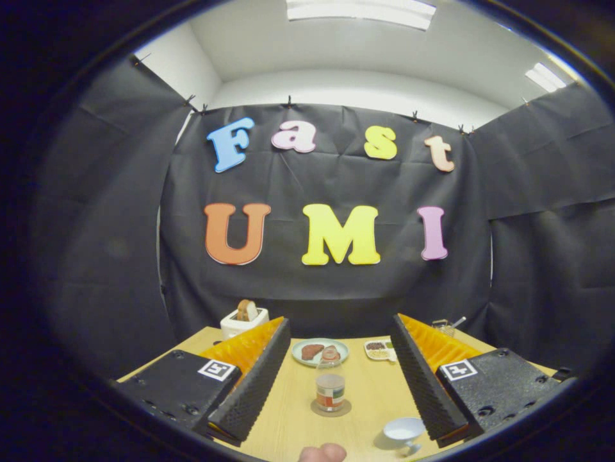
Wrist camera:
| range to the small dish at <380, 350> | 59.1 cm. |
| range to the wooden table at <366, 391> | 37.3 cm. |
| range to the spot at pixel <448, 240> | 89.6 cm. |
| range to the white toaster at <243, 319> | 60.6 cm. |
